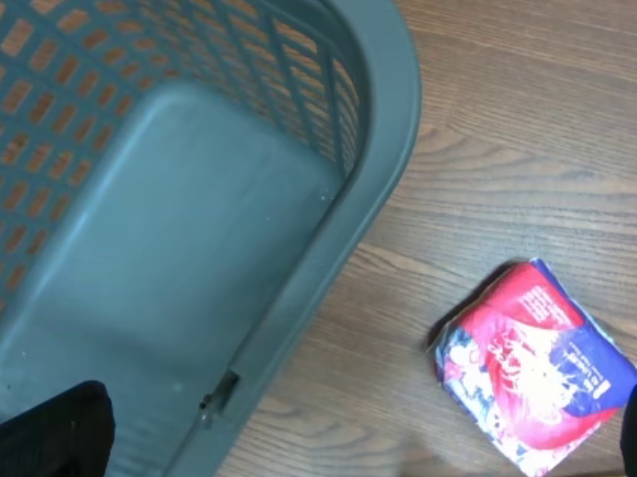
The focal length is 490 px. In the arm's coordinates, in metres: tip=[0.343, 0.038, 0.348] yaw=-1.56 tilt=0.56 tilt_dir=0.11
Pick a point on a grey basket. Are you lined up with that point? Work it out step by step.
Grey basket: at (148, 115)
Spot straight below the gripper: (382, 312)
Gap right in the picture ≈ -0.218 m
Gap up in the picture ≈ 0.181 m
Picture right, in the arm's axes = (cos(yaw), sin(yaw)) = (cos(-1.56), sin(-1.56)) = (0.011, -1.000)
Picture up, in the arm's axes = (-sin(yaw), cos(yaw)) = (1.000, 0.011)
Move = gap right × picture right + gap up × picture up = -0.218 × (0.011, -1.000) + 0.181 × (1.000, 0.011) = (0.179, 0.220) m
Goal = tip + move = (0.343, 0.038) + (0.179, 0.220) = (0.522, 0.258) m
Length of the move = √(0.179² + 0.220²) = 0.284 m
Lined up (within 0.02 m)? 0.284 ≥ 0.02, so no
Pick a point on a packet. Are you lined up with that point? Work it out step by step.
Packet: at (536, 373)
Spot straight below the gripper: (382, 312)
Gap right in the picture ≈ 0.120 m
Gap up in the picture ≈ -0.041 m
Picture right, in the arm's axes = (cos(yaw), sin(yaw)) = (cos(-1.56), sin(-1.56)) = (0.011, -1.000)
Picture up, in the arm's axes = (-sin(yaw), cos(yaw)) = (1.000, 0.011)
Move = gap right × picture right + gap up × picture up = 0.120 × (0.011, -1.000) + (-0.041) × (1.000, 0.011) = (-0.040, -0.120) m
Goal = tip + move = (0.343, 0.038) + (-0.040, -0.120) = (0.303, -0.082) m
Length of the move = √((-0.040)² + (-0.120)²) = 0.126 m
Lined up (within 0.02 m)? 0.126 ≥ 0.02, so no
